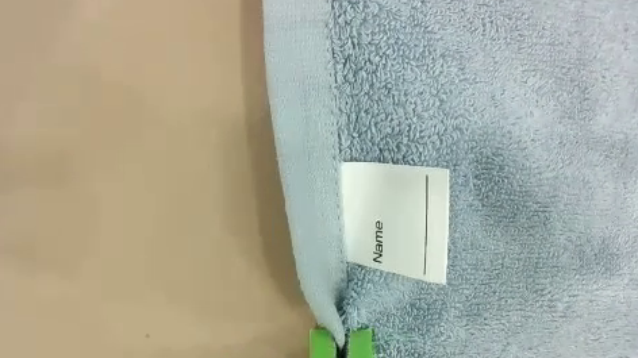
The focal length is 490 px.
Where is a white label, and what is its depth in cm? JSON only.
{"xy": [396, 222], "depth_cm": 14.2}
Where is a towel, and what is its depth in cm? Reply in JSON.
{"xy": [556, 93], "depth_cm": 13.6}
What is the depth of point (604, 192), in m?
0.146
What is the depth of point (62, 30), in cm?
12.4
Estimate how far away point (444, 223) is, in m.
0.143
